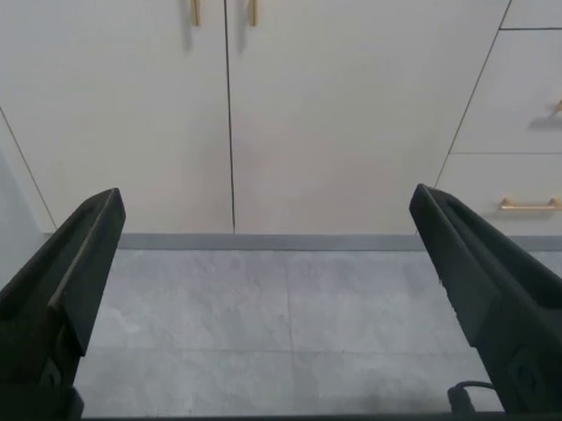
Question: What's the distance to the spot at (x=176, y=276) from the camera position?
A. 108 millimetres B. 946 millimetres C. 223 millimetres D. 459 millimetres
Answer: B. 946 millimetres

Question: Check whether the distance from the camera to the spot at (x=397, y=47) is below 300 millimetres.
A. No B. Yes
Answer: A. No

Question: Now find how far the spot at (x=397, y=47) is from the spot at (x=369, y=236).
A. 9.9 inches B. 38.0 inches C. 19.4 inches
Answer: C. 19.4 inches

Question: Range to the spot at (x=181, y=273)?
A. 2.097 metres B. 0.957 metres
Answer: B. 0.957 metres

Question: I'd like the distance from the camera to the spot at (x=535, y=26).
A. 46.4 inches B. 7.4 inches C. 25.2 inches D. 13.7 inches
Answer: C. 25.2 inches

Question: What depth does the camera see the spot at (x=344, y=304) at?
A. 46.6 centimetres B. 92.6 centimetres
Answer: B. 92.6 centimetres

